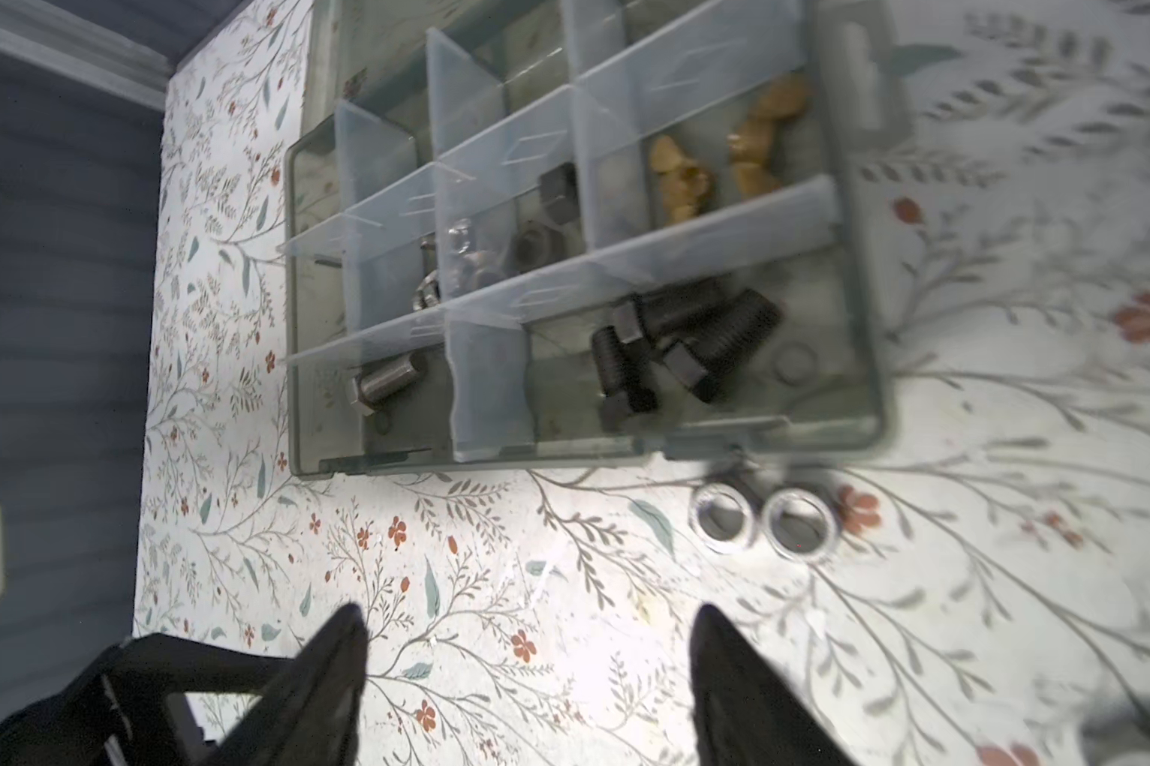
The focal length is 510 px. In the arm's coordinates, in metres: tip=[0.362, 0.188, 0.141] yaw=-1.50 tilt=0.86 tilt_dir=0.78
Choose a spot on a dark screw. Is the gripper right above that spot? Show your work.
Dark screw: at (702, 362)
Spot straight below the gripper: (721, 523)
Error right in the image: about 0.002 m
Error up in the image: about 0.057 m
Image right, in the arm's axes = (cos(yaw), sin(yaw)) = (cos(-1.50), sin(-1.50)) = (0.071, -0.997)
Image up, in the arm's axes = (-sin(yaw), cos(yaw)) = (0.997, 0.071)
Move = error right * image right + error up * image up = 0.002 * (0.071, -0.997) + 0.057 * (0.997, 0.071) = (0.057, 0.002) m
Target = tip + move = (0.362, 0.188) + (0.057, 0.002) = (0.419, 0.190) m
Distance to move = sqrt(0.057^2 + 0.002^2) = 0.057 m
Lined up (within 0.02 m)? 0.057 >= 0.02, so no
